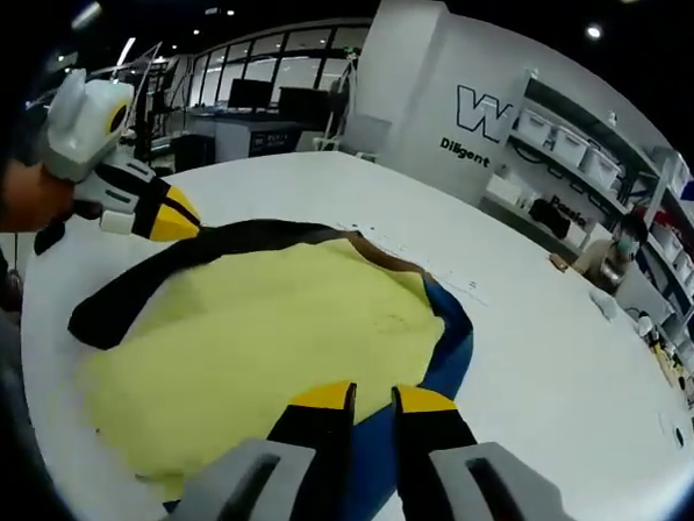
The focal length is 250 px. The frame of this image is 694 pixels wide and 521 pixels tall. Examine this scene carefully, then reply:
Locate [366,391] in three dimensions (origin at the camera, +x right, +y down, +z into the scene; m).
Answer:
(0.014, 0.102, 0.173)

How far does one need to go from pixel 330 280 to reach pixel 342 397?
0.656 ft

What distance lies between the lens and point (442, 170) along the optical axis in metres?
2.26

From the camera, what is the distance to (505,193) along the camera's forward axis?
60.73 inches

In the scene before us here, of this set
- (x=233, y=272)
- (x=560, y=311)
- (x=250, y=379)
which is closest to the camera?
(x=250, y=379)

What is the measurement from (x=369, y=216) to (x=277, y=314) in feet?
1.04

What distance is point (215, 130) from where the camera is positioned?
6.159ft

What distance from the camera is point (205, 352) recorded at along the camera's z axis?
0.16 m

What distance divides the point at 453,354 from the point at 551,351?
0.753ft

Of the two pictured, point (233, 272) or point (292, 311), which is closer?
point (292, 311)

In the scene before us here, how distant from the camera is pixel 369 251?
0.34 meters

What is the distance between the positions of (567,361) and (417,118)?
2.54 meters

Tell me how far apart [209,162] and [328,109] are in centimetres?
130.0

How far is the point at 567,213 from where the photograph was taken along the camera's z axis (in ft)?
5.48

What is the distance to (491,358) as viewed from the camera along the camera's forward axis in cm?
24.1

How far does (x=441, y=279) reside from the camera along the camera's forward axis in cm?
35.8

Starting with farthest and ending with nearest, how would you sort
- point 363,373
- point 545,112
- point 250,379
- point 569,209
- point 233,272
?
point 569,209 > point 545,112 > point 233,272 > point 363,373 > point 250,379

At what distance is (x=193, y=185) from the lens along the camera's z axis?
456mm

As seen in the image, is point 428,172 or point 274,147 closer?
point 274,147

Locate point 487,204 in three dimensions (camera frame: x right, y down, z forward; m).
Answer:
(1.246, -0.523, 1.904)

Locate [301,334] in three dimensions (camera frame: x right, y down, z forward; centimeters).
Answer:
(-4.1, 6.6, 21.2)

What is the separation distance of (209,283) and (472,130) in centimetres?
253.8

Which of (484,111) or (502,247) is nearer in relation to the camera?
(502,247)
